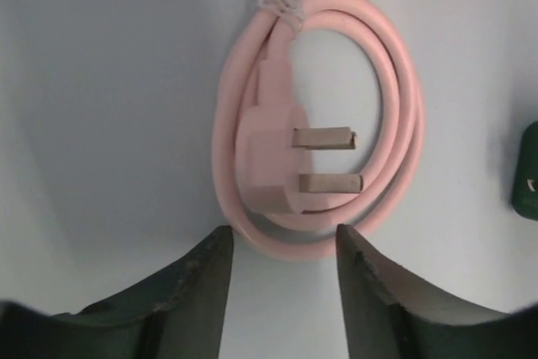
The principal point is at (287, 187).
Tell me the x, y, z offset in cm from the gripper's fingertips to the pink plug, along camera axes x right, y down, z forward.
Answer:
[-0.4, -2.6, -2.8]
